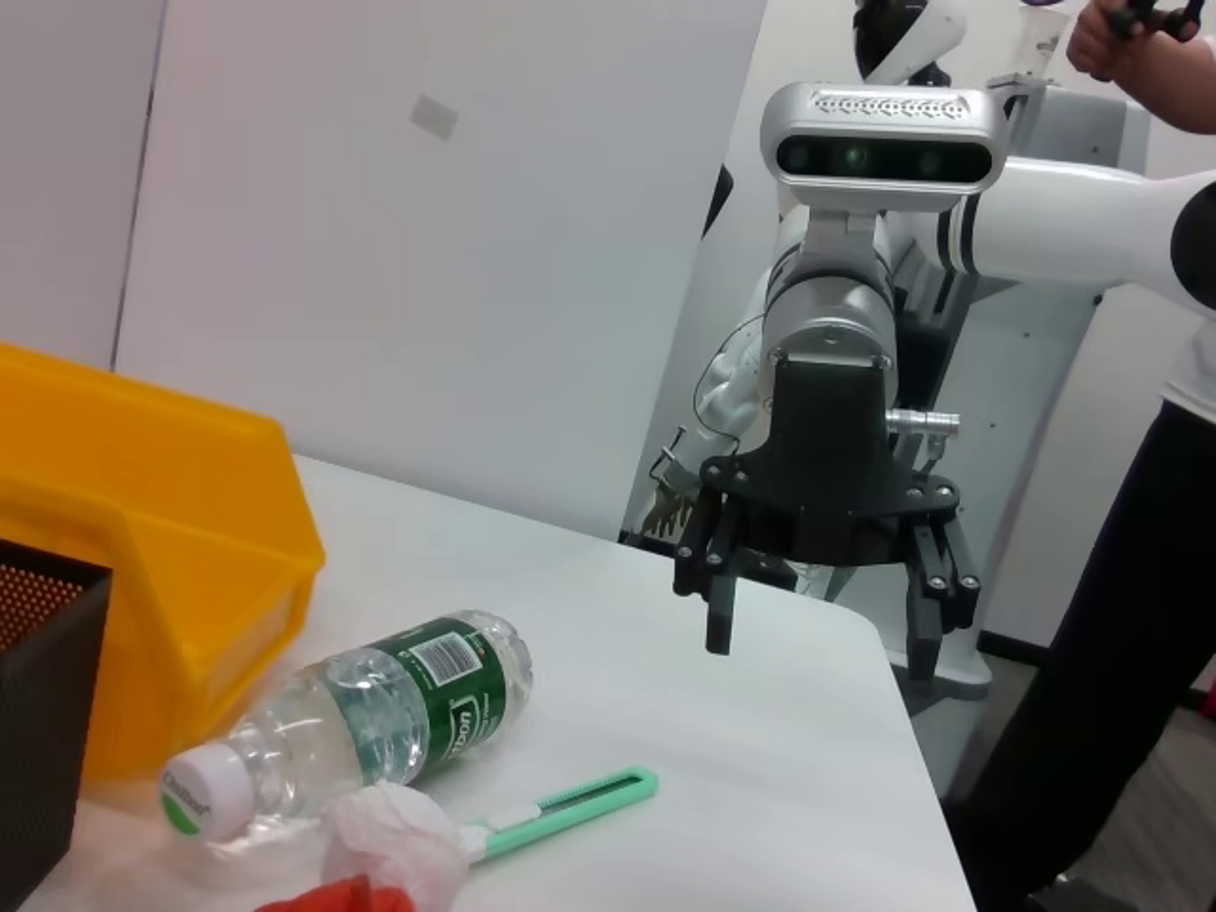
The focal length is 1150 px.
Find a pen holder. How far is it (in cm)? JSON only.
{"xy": [35, 770], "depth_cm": 35.9}
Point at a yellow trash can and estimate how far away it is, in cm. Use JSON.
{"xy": [158, 485], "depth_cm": 53.9}
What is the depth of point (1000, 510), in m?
2.051
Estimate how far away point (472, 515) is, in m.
0.834
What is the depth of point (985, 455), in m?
2.022
